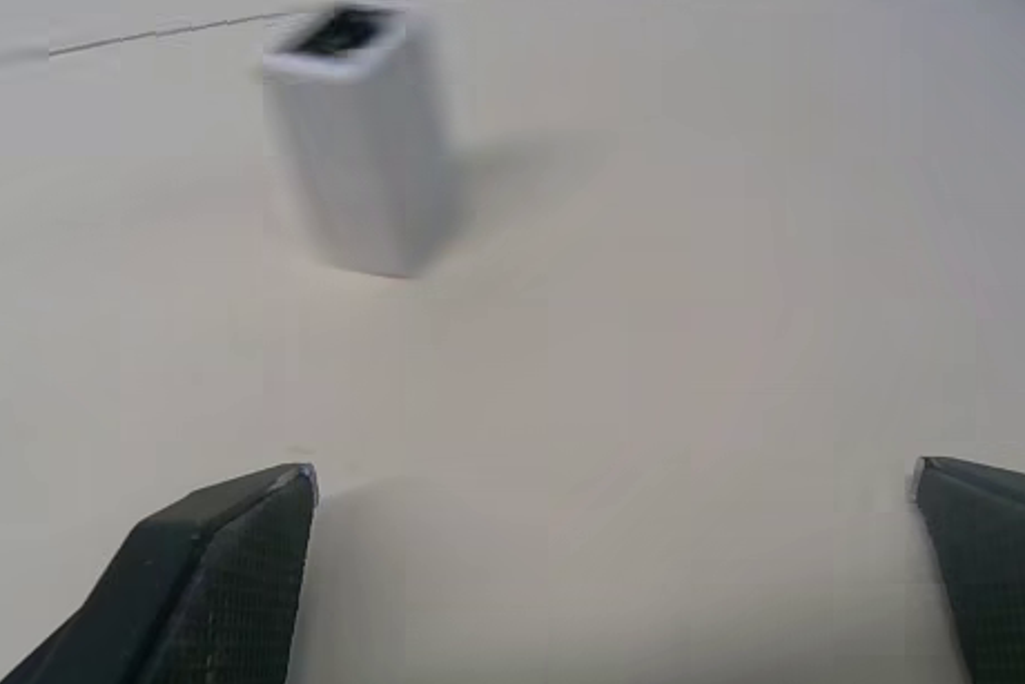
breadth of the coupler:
2.4 cm
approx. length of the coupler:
3.8 cm
